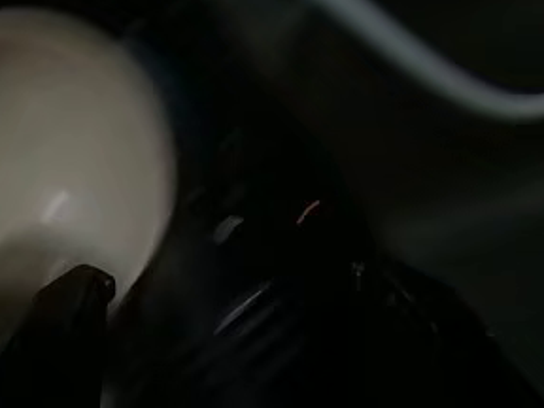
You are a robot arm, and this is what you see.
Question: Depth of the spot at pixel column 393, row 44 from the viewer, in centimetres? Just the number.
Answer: 35.2

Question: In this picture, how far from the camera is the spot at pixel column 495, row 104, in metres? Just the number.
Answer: 0.382

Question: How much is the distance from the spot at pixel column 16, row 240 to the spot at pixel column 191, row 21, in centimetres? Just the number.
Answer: 13.3

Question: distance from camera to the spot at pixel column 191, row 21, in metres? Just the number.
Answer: 0.275

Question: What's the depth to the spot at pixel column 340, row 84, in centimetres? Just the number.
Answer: 36.2

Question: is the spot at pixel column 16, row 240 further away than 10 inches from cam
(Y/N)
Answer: N.

